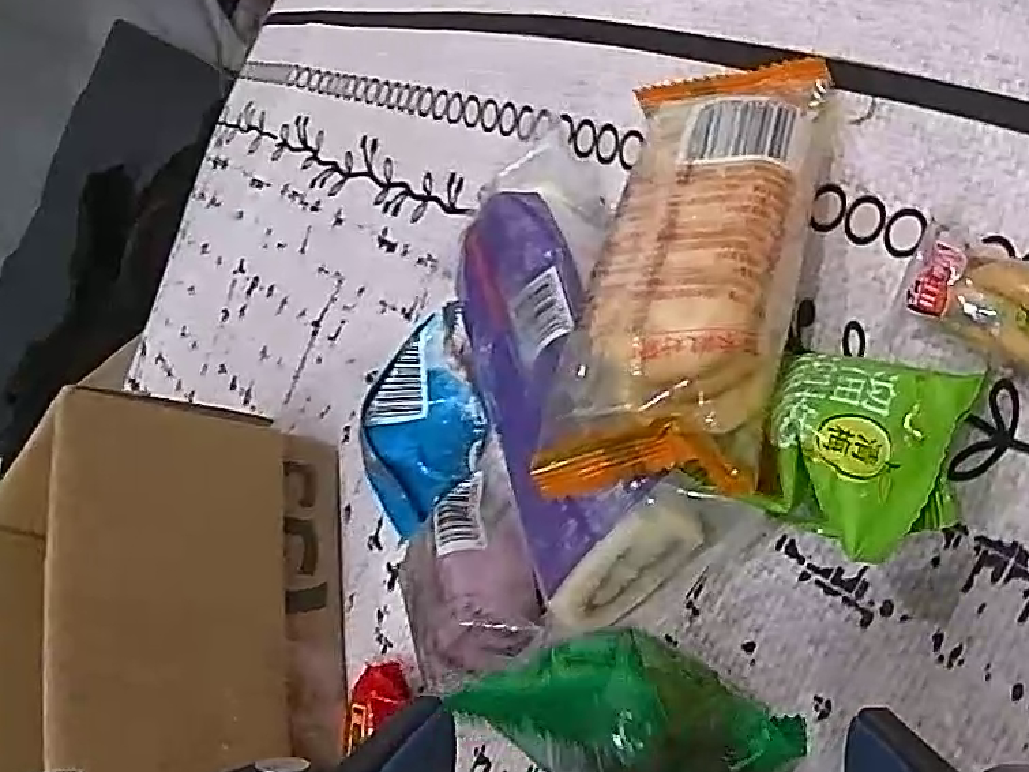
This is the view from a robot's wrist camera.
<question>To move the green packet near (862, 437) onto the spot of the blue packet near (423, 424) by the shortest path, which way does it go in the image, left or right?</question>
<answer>left</answer>
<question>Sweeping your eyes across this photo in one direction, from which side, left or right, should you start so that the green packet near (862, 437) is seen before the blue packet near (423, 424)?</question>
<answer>right</answer>
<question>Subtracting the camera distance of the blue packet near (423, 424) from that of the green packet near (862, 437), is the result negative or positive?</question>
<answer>negative</answer>
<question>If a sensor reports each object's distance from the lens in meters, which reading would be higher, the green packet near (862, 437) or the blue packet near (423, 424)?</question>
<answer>the blue packet</answer>
